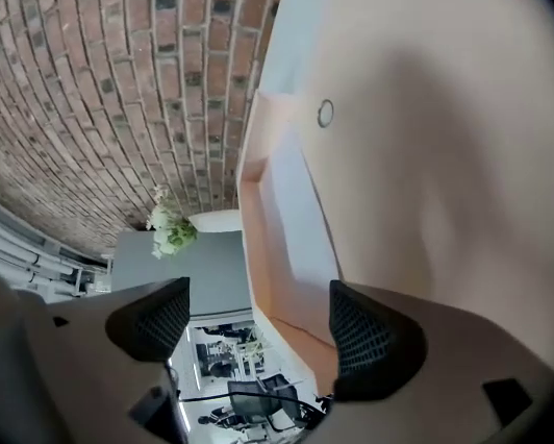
Q: Under 3 in from the camera, pixel (302, 83)?
A: no
Q: In terms of distance from the camera, does pixel (255, 205) exceed pixel (220, 146)?
A: no
Q: Determine whether pixel (204, 275) is positioned farther from the camera than pixel (403, 221).
A: yes
Q: i need the depth for pixel (364, 248)
(in inches)
A: roughly 4.7 in
Q: Pixel (245, 242) — depth, in inches?
A: roughly 11.1 in
